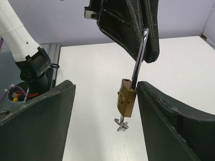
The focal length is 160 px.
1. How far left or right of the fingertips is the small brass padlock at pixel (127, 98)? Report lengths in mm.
19 to the right
